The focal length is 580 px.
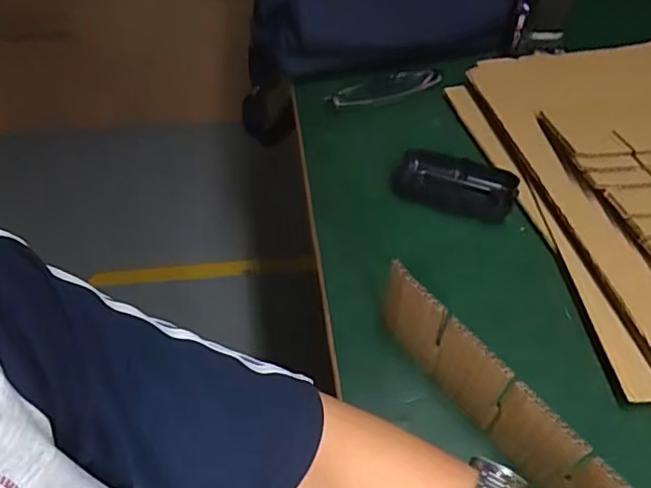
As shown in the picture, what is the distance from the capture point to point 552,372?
17.83 inches

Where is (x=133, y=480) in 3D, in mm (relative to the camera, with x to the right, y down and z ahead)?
(-90, 110, 270)

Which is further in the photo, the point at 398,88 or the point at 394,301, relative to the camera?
the point at 398,88

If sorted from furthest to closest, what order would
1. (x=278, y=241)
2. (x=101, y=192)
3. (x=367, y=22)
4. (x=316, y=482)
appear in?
(x=101, y=192) > (x=278, y=241) > (x=367, y=22) > (x=316, y=482)

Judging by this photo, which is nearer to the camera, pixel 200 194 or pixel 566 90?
pixel 566 90

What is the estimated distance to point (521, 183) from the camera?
1.735 feet

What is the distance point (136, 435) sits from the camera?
0.861ft

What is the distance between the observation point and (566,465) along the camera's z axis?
0.351 meters

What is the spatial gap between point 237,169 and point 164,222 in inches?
14.78

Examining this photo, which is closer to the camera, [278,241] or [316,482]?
[316,482]

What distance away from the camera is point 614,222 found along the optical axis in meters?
0.494

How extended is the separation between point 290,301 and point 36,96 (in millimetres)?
911

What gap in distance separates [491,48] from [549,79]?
3.65 inches

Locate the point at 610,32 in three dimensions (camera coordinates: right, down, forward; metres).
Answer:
(0.360, -0.268, 0.731)

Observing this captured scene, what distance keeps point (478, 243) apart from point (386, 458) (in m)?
0.263

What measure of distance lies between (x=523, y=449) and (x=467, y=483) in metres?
0.102

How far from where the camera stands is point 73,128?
4.927ft

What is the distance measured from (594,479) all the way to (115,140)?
53.46 inches

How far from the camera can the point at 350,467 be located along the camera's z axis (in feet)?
1.023

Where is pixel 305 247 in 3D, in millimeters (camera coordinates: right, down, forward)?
(-40, 6, 1135)

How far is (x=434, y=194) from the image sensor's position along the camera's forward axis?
555mm

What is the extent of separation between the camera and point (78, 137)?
1.477m

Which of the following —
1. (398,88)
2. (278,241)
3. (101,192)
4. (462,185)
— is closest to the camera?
(462,185)
